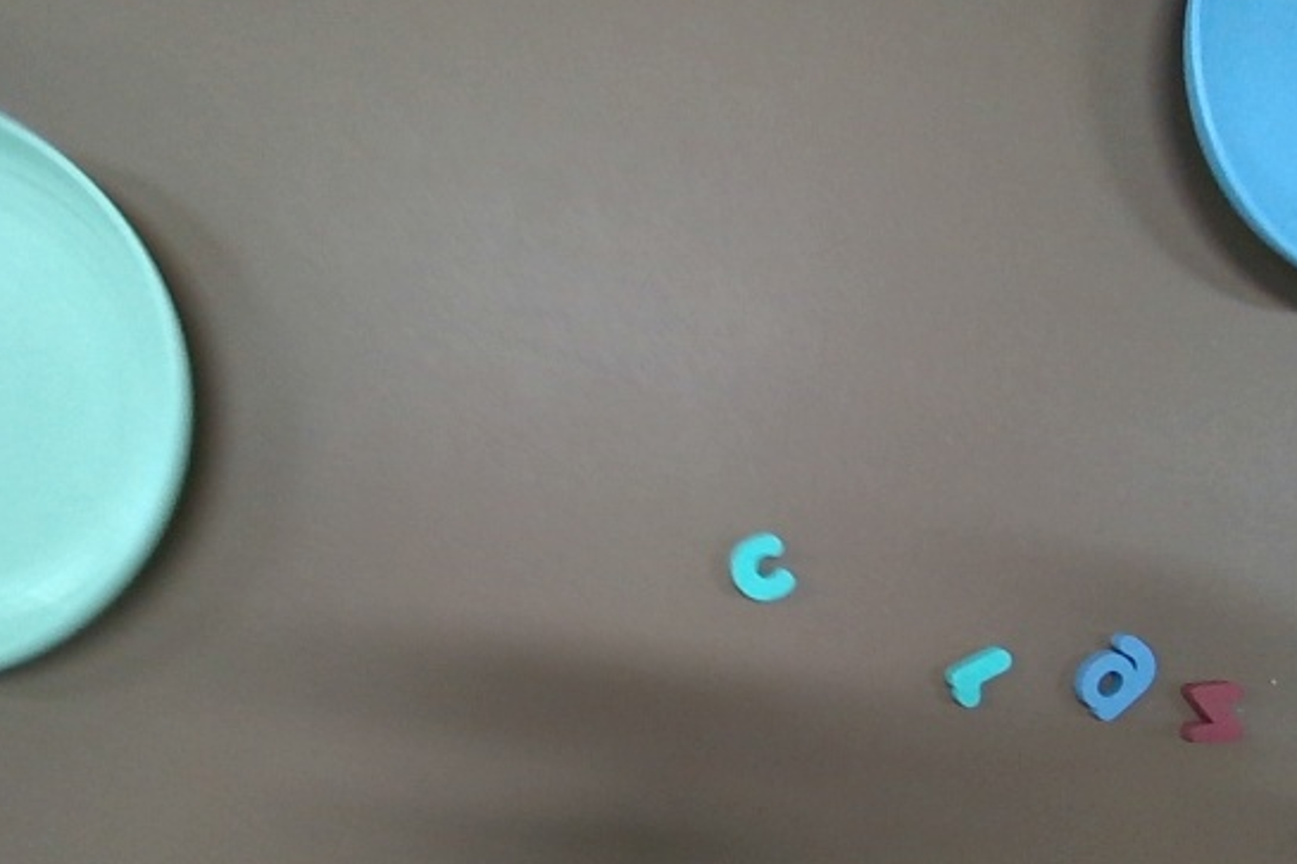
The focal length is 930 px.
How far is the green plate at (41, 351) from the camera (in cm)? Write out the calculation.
Real size ≈ 16.7 cm
Opposite edges: (44, 144), (44, 648)
Apparent size = 648 - 144 = 504 px
Depth = focal length * real size / apparent size = 930 * 16.7 / 504 = 30.8 cm
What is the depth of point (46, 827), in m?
0.342
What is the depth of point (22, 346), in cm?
32.2
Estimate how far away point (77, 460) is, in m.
0.326
